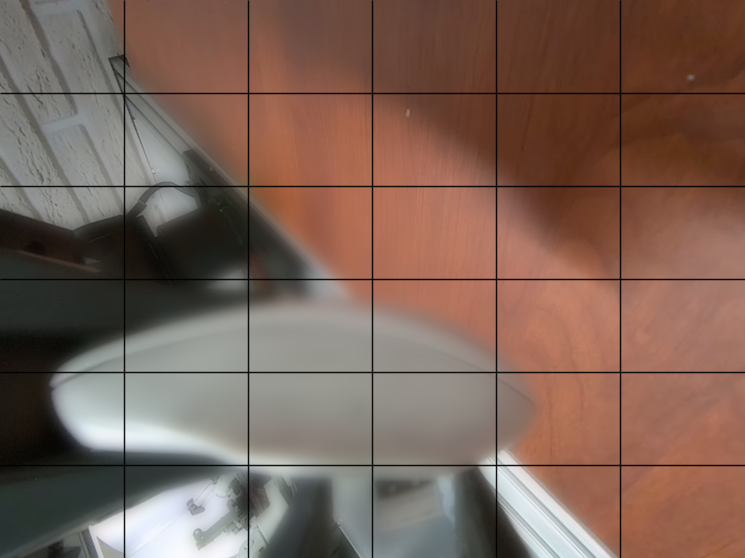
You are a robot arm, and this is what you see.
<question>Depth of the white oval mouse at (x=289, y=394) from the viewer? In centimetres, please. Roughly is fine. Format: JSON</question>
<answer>{"estimate_cm": 8}</answer>
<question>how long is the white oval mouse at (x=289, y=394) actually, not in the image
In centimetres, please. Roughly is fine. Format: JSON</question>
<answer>{"estimate_cm": 10}</answer>
